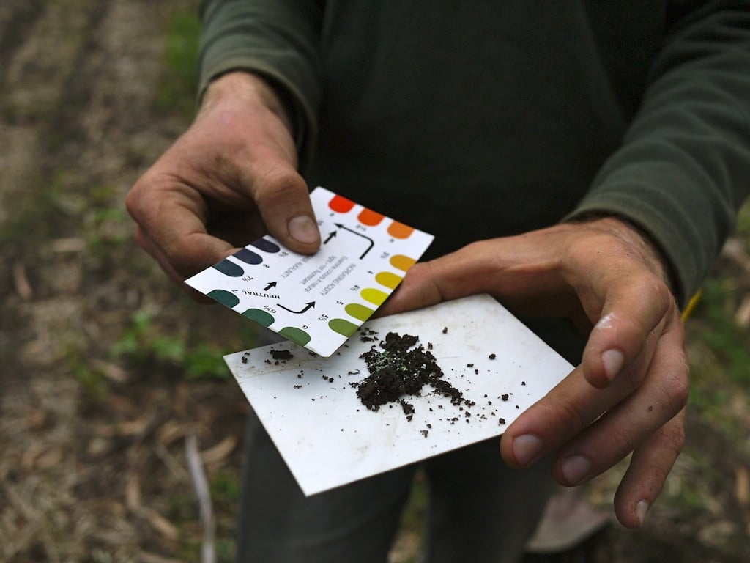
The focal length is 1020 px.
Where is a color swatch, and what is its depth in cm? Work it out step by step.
Pixel: (318, 277)
Opposite edges: (222, 304), (431, 239)
Apparent size = sqrt((431 - 222)^2 + (304 - 239)^2) = 219 px
Real size: about 10.6 cm
Distance = focal length * real size / apparent size = 1020 * 10.6 / 219 = 49.4 cm
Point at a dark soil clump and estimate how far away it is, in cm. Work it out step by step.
Pixel: (401, 374)
Opposite edges: (351, 383), (472, 403)
Apparent size = sqrt((472 - 351)^2 + (403 - 383)^2) = 123 px
Real size: about 5.6 cm
Distance = focal length * real size / apparent size = 1020 * 5.6 / 123 = 46.4 cm
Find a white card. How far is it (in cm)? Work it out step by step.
Pixel: (386, 433)
Opposite edges: (263, 424), (566, 361)
Apparent size = sqrt((566 - 263)^2 + (424 - 361)^2) = 309 px
Real size: about 13.8 cm
Distance = focal length * real size / apparent size = 1020 * 13.8 / 309 = 45.6 cm
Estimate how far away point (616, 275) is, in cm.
44.0
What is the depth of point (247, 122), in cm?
52.1
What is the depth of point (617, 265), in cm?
44.6
